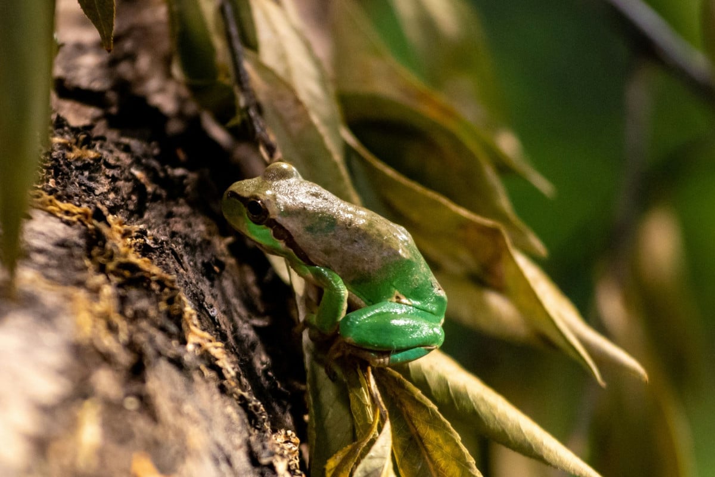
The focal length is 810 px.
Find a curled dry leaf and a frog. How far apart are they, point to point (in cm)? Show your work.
Curled dry leaf: pixel (485, 269), depth: about 12.5 cm
Frog: pixel (343, 264), depth: about 11.6 cm
Offset in the image plane: about 2.2 cm
Depth offset = 12.5 - 11.6 = 0.9 cm
Straight-line distance = sqrt(offset in the image plane^2 + depth offset^2) = sqrt(2.2^2 + 0.9^2) = 2.4 cm
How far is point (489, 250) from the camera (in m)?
0.122
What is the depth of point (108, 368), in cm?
8.5
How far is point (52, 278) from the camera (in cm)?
8.8
